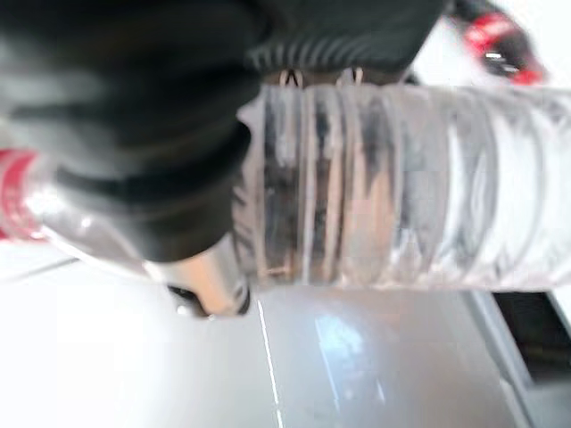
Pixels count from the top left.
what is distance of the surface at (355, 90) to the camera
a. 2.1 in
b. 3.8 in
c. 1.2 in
b

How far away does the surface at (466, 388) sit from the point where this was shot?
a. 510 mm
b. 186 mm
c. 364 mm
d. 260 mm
d

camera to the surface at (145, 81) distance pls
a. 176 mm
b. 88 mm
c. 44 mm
c

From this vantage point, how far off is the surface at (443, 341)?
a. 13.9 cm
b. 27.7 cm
b

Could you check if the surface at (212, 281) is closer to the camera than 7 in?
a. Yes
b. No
a

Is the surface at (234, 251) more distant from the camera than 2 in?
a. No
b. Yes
b

